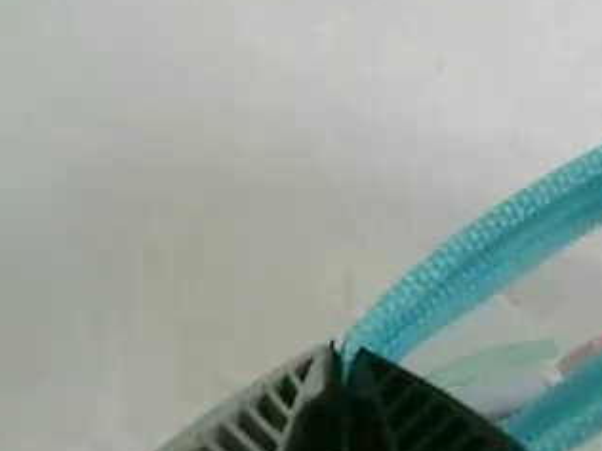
Q1. Let me know the depth of pixel (50, 174). Tell me briefly.
A1. The depth is 36.4 cm.

Q2. What's the z-distance of pixel (103, 172) from the camera? Tell me briefly.
A2. It's roughly 36.1 cm from the lens.

Q3. Depth estimate for pixel (256, 282), please. Tell me briefly.
A3. Its depth is about 33.8 cm.

